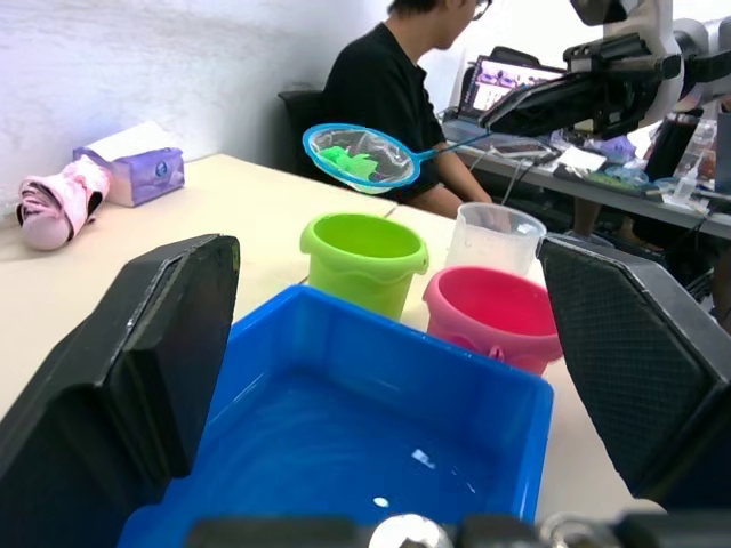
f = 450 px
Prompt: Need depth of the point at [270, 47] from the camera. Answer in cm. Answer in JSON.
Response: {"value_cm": 91.8}

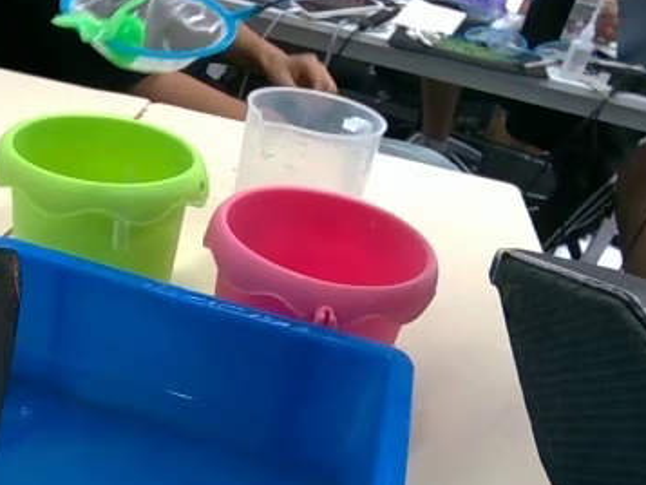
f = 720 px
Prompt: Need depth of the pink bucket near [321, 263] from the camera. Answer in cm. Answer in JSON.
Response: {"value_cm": 40.3}

